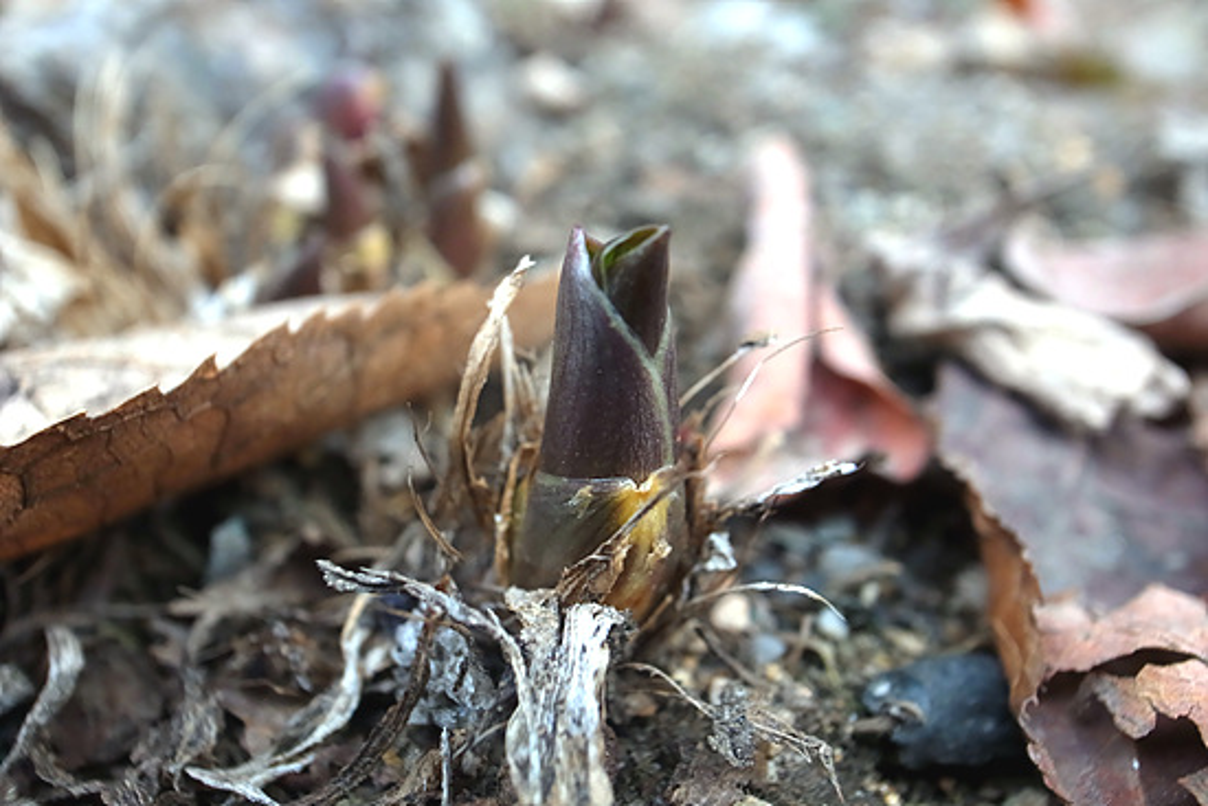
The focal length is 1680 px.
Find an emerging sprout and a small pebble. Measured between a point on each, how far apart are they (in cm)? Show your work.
Emerging sprout: pixel (607, 433), depth ≈ 17.2 cm
Small pebble: pixel (947, 712), depth ≈ 19.1 cm
Gap in the image plane ≈ 5.0 cm
Depth gap = 19.1 − 17.2 = 1.9 cm
Distance = √(gap in the image plane² + depth gap²) = √(5.0² + 1.9²) = 5.3 cm
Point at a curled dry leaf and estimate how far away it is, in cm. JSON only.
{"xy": [826, 370], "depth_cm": 24.2}
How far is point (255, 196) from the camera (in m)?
0.27
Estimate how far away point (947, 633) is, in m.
0.21
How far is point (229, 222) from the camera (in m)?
0.27
